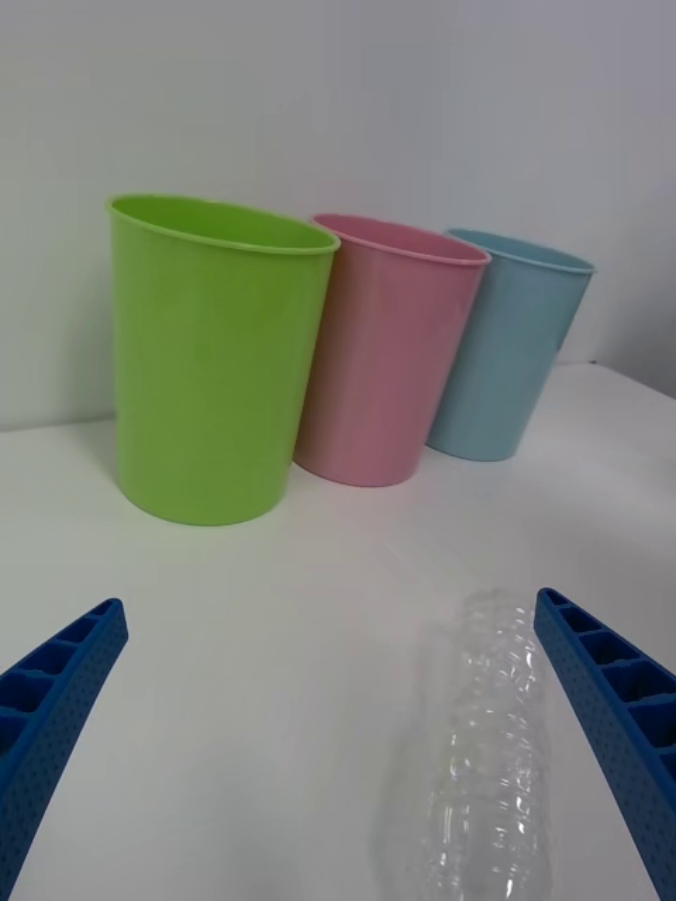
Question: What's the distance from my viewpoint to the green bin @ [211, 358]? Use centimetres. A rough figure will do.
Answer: It's about 37 cm away.

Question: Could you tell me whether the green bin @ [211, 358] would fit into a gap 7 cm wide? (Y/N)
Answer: N

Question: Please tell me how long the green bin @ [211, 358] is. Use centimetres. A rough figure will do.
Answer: 27 cm end to end.

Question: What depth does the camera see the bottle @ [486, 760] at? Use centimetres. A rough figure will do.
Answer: I'd say 29 cm.

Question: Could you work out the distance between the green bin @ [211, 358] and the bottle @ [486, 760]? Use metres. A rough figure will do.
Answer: Roughly 0.29 m.

